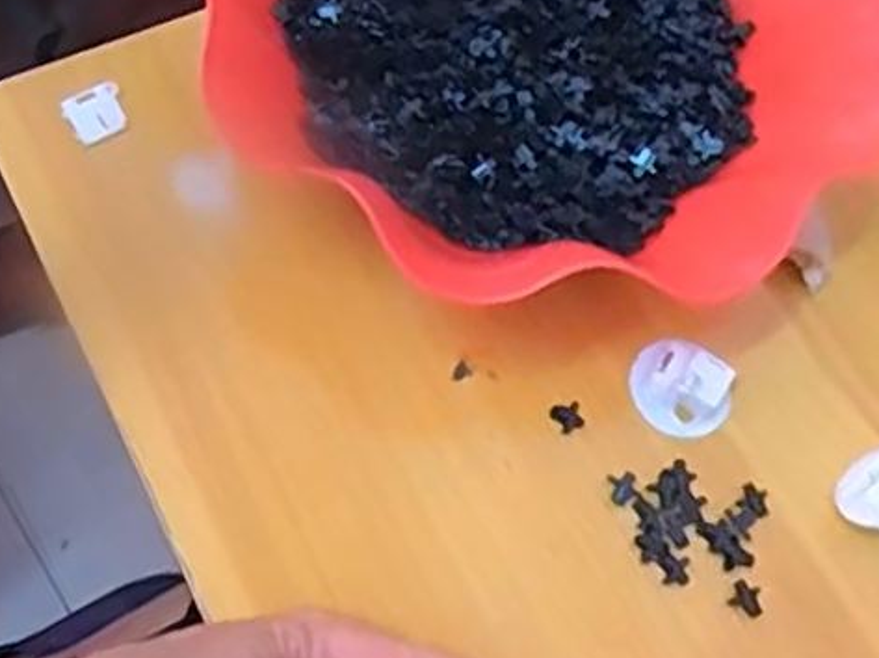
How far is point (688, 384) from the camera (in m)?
0.354
